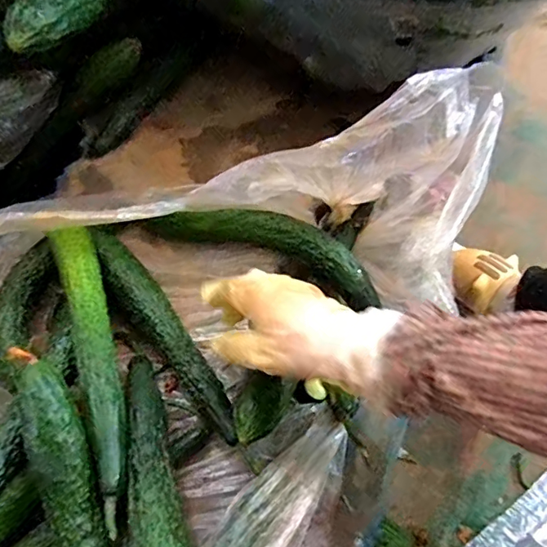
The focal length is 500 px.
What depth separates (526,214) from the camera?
708mm

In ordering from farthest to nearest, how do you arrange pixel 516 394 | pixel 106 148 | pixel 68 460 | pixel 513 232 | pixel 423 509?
pixel 513 232
pixel 106 148
pixel 423 509
pixel 68 460
pixel 516 394

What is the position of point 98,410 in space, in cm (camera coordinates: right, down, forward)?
(-12.7, 9.9, 36.1)

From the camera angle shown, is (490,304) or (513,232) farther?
(513,232)

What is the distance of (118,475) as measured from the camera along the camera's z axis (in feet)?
1.131

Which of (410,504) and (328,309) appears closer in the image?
(328,309)

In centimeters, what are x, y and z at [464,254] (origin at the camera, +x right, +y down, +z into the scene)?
(23.1, -2.3, 60.3)

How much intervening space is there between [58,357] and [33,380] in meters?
0.057

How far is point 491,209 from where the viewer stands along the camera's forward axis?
0.701 m

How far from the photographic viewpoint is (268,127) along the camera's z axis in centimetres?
60.2

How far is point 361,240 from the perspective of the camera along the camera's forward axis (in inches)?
20.66

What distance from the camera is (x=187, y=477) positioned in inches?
15.77

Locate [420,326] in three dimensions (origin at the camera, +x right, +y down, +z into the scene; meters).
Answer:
(0.089, 0.032, 0.300)

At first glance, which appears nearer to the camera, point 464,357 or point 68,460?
point 464,357

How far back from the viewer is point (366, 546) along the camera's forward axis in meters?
0.384

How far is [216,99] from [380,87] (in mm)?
188

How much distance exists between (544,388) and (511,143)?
0.591 metres

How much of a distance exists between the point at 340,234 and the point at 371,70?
0.178 metres

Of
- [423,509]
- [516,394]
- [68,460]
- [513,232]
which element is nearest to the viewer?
[516,394]

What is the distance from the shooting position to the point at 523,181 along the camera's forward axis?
730 mm

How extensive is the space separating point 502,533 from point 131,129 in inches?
23.16

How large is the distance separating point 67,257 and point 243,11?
1.023 ft

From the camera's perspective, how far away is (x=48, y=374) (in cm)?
35.3
